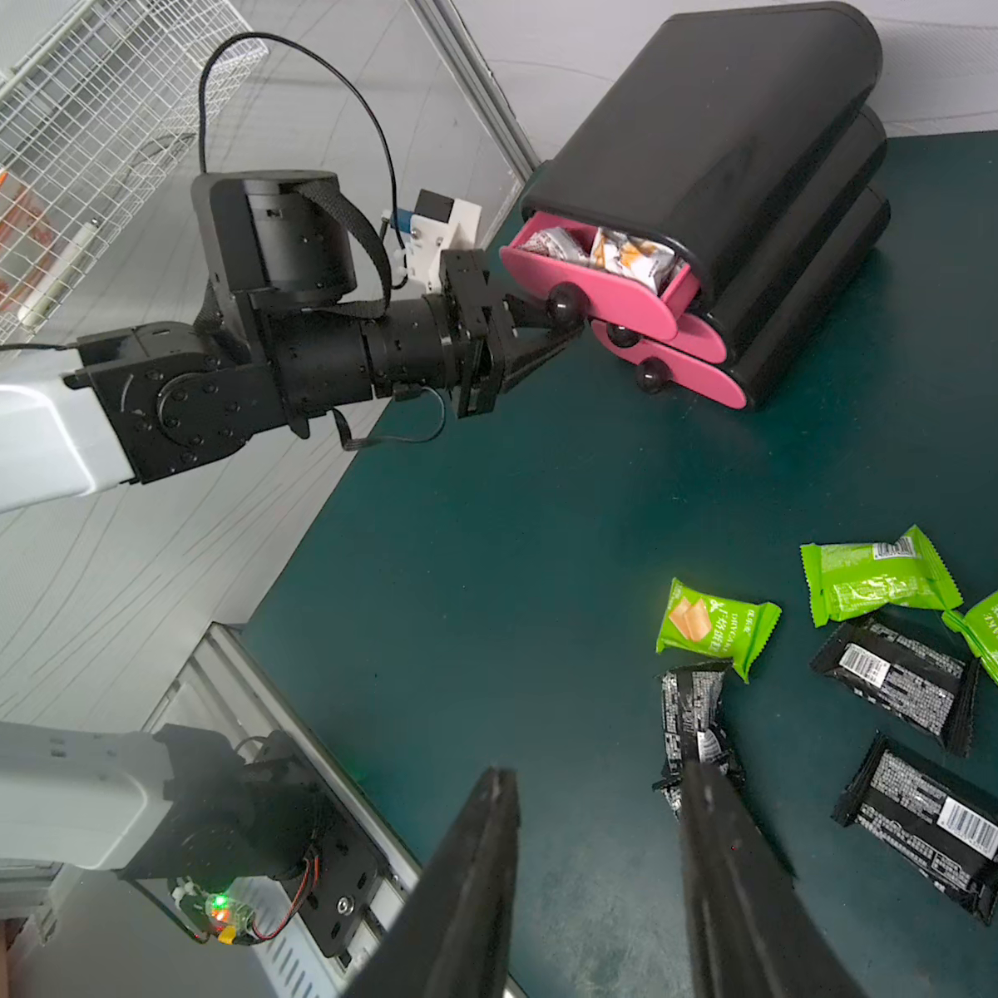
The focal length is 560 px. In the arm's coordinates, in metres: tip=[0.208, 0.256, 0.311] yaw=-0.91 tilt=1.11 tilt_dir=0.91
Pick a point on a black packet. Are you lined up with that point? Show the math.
Black packet: pixel (926, 812)
Where the gripper would land, going straight down: (816, 867)
Offset right in the picture: about 0.063 m
Offset up in the picture: about 0.023 m
Picture right, in the arm's axes = (cos(yaw), sin(yaw)) = (cos(-0.91), sin(-0.91)) = (0.614, -0.790)
Picture up, in the arm's axes = (-sin(yaw), cos(yaw)) = (0.790, 0.614)
Move = offset right * picture right + offset up * picture up = 0.063 * (0.614, -0.790) + 0.023 * (0.790, 0.614) = (0.057, -0.036) m
Target = tip + move = (0.208, 0.256) + (0.057, -0.036) = (0.265, 0.220) m
Length of the move = sqrt(0.057^2 + (-0.036)^2) = 0.067 m
Lined up (within 0.02 m)? 0.067 >= 0.02, so no
